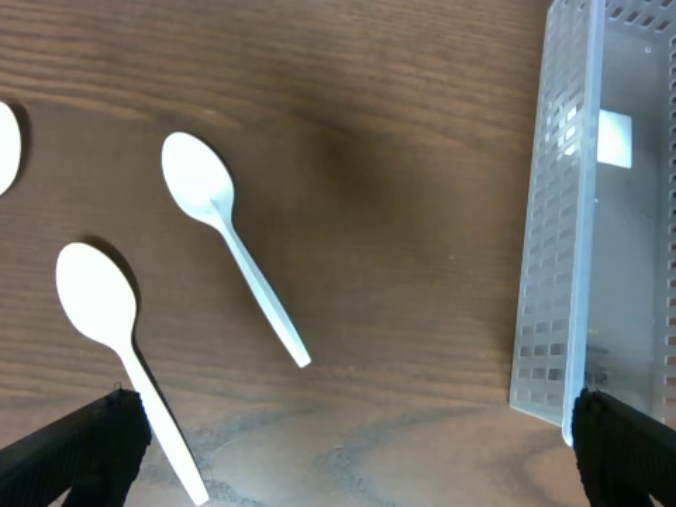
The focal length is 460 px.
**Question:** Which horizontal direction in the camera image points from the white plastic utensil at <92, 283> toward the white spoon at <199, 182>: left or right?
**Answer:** right

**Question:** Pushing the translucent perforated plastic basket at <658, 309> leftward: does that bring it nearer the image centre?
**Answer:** yes

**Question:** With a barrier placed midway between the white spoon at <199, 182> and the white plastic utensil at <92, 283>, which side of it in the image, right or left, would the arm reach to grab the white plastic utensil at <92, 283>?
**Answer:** left

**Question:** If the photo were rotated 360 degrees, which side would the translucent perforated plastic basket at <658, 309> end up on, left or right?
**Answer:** right

